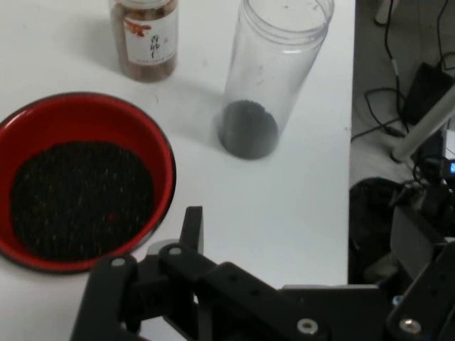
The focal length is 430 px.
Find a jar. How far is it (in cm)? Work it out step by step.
Location: (144, 24)
Endpoints: (116, 41), (177, 41)
Apparent size = 177 - 116 = 61 px
Real size ~ 5.8 cm
Depth = focal length * real size / apparent size = 430 * 5.8 / 61 = 40.9 cm
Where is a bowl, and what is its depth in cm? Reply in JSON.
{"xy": [79, 116], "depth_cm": 38.3}
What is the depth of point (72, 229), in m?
0.343
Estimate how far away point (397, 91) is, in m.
1.174
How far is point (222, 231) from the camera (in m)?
0.395
